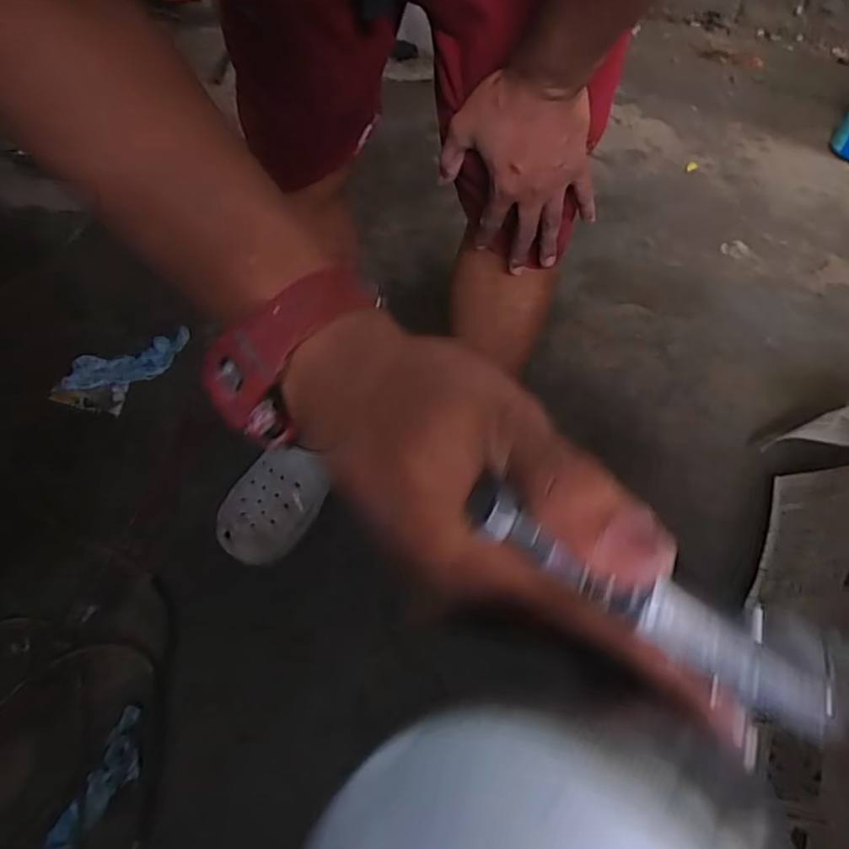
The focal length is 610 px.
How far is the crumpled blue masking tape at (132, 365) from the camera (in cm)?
105.0
